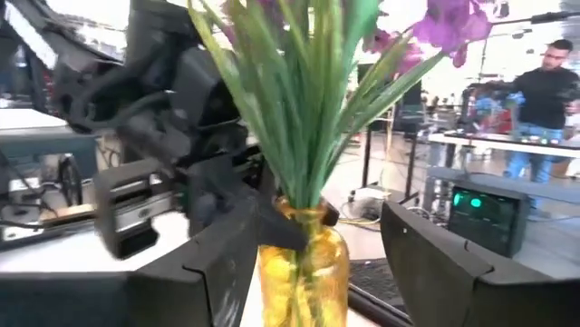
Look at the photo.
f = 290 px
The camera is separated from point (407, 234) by 0.3 feet.
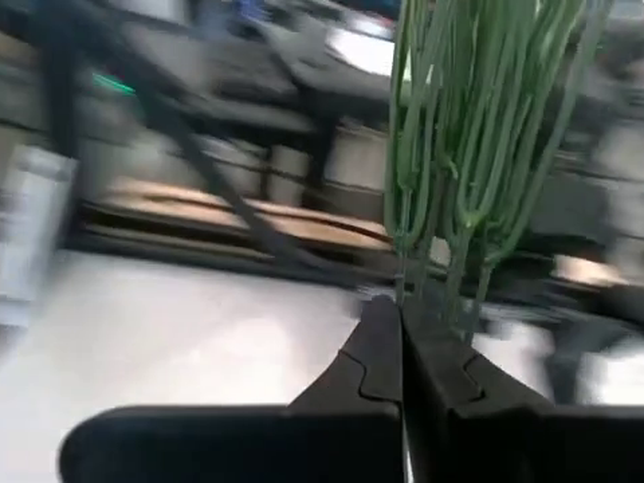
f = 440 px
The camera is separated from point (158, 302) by 1.4 feet.
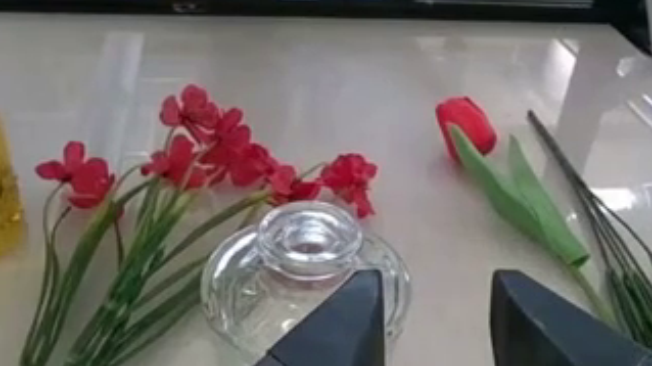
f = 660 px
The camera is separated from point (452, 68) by 1.8 feet.
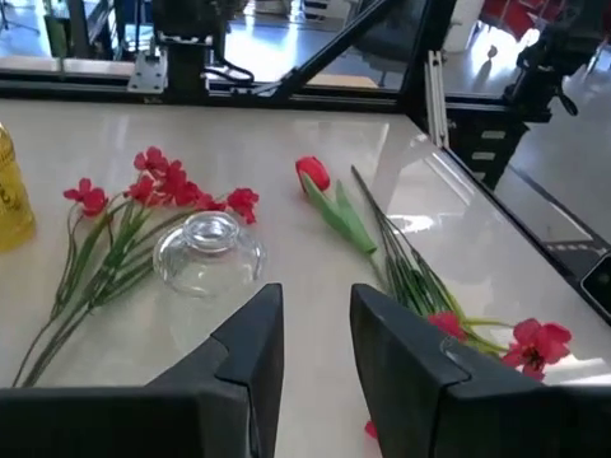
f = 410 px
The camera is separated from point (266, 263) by 1.2 feet.
